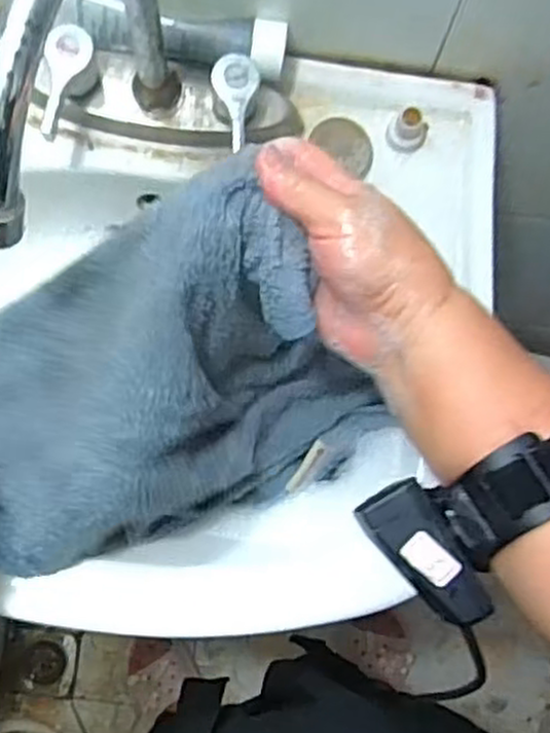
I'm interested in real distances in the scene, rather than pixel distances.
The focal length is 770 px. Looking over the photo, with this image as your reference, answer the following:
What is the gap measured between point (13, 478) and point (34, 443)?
0.026m

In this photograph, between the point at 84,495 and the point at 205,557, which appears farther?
the point at 205,557

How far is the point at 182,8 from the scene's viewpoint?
0.502m

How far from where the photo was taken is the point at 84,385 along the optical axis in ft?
1.318

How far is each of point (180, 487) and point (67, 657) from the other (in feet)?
2.877

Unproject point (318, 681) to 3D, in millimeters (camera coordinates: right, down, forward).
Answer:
(30, 219, 515)

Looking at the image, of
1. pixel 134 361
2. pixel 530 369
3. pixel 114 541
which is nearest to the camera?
pixel 530 369

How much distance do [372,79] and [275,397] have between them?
0.732 feet

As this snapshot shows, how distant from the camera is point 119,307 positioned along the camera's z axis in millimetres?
391

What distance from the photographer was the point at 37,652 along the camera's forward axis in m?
1.155

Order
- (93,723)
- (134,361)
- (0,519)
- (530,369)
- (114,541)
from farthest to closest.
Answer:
(93,723), (114,541), (0,519), (134,361), (530,369)

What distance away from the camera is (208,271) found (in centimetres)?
37.1

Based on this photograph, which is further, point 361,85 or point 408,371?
point 361,85

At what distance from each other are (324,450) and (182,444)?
0.474 feet

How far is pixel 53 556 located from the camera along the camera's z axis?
1.460 feet

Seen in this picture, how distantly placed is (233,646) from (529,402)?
94.7cm

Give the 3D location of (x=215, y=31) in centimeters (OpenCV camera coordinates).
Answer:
(-3.7, -20.0, 49.3)

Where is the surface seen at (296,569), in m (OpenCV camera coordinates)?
(0.014, 0.136, 0.506)

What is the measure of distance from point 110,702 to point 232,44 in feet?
3.313

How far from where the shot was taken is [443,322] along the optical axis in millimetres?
350

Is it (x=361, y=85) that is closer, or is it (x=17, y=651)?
(x=361, y=85)

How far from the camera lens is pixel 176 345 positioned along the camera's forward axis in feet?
1.252

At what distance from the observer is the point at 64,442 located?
409mm
